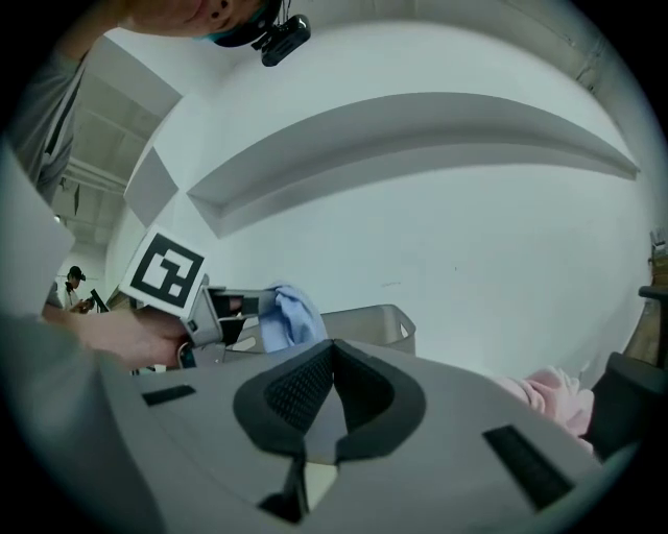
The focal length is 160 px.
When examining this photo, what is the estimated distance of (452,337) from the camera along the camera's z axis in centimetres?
32.9

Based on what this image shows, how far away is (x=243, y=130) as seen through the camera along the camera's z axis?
1.177ft

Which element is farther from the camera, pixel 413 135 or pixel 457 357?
pixel 413 135

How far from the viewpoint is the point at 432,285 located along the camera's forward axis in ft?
1.165

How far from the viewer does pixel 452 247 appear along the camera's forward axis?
34.9 cm

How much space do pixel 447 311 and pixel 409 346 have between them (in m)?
0.273

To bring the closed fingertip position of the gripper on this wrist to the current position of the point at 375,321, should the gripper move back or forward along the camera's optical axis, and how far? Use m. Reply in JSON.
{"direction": "forward", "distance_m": 0.272}

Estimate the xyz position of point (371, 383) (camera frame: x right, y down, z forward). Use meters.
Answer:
(0.019, 0.059, 0.069)

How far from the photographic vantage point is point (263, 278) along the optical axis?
1.552 ft

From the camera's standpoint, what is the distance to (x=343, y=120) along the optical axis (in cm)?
32.8

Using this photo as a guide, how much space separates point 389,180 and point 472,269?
1.069 ft

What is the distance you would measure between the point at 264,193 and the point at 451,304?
0.663 metres

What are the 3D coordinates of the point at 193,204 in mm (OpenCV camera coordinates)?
(-517, -228, 445)

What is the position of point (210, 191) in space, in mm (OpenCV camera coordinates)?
(-449, -274, 455)

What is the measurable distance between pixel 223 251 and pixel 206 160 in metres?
0.343

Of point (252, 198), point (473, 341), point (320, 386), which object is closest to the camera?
point (320, 386)

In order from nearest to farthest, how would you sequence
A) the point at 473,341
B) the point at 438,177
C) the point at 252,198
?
the point at 473,341 < the point at 438,177 < the point at 252,198

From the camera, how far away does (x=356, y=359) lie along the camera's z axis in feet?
0.263

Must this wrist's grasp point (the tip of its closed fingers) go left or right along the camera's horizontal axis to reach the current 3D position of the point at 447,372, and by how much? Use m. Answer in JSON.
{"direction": "right", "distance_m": 0.062}

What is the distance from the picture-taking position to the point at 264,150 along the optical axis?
14.70 inches

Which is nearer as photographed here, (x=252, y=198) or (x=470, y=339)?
(x=470, y=339)

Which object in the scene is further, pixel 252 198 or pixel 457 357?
pixel 252 198

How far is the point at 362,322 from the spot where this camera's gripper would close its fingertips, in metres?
0.304

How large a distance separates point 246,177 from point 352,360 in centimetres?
60.3

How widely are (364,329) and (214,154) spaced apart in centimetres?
71.2

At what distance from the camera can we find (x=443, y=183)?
363 millimetres

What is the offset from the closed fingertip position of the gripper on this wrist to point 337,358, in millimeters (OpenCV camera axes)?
(9, 7, -12)
